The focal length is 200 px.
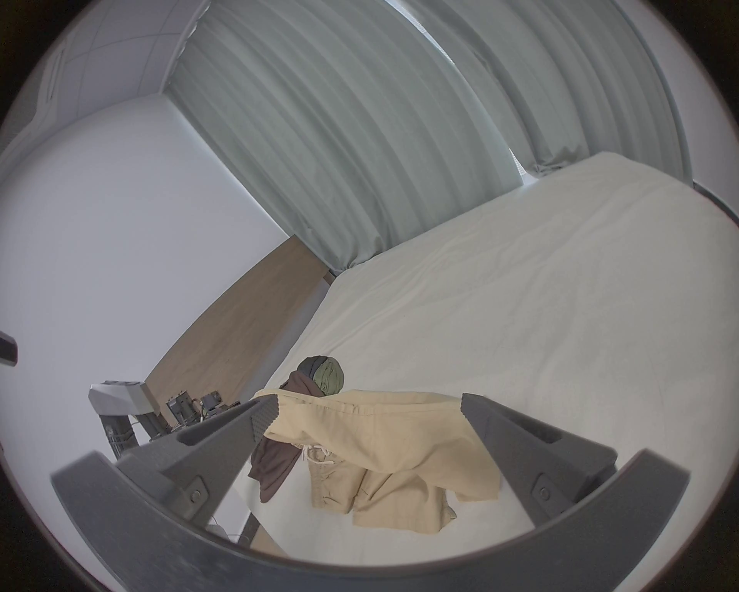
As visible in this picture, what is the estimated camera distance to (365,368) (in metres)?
0.586

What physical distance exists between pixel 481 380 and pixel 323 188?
1300mm

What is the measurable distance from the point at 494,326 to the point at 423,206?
910 millimetres

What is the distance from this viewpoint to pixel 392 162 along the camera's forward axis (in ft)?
3.187

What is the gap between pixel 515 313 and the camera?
15.26 inches

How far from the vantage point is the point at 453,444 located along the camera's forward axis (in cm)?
21.2

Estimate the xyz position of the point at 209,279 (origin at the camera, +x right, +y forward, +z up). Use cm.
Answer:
(-90.4, 94.8, 9.8)

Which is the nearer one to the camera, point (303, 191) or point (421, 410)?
point (421, 410)

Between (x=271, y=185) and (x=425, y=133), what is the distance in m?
1.071

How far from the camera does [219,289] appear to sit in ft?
3.184

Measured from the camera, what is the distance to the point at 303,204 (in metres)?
1.286

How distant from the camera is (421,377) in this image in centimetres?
43.6

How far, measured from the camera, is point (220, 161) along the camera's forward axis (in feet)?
3.773

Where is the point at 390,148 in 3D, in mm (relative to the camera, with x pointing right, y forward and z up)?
(115, 911, 786)

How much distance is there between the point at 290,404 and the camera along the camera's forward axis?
33.1 centimetres

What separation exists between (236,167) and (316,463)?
175.6 centimetres

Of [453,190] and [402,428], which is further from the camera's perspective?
[453,190]

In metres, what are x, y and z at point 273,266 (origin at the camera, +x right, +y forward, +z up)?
(-0.629, 1.236, 0.195)

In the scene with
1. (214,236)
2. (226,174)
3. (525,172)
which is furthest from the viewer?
(226,174)

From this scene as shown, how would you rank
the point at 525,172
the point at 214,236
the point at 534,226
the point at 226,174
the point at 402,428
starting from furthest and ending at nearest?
the point at 226,174, the point at 214,236, the point at 525,172, the point at 534,226, the point at 402,428

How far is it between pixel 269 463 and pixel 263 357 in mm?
640

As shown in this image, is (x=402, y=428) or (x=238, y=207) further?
(x=238, y=207)

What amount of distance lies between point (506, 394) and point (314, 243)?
1.468 meters
